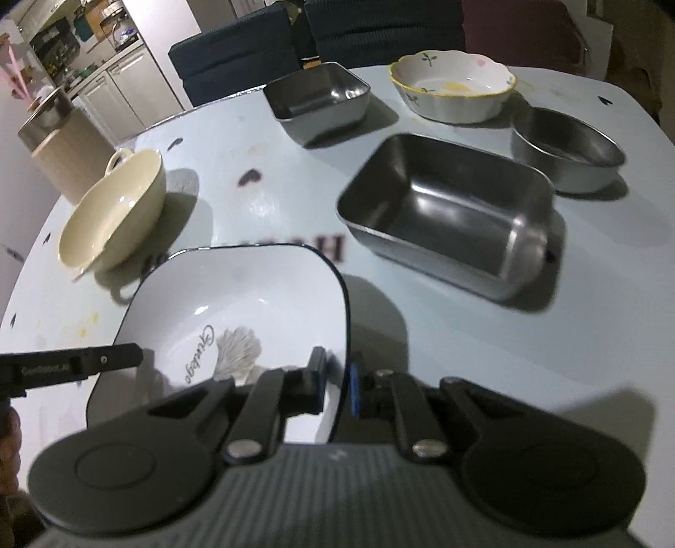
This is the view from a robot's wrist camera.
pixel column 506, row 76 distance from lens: 0.270 m
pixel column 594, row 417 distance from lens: 0.139 m
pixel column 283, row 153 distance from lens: 0.327 m
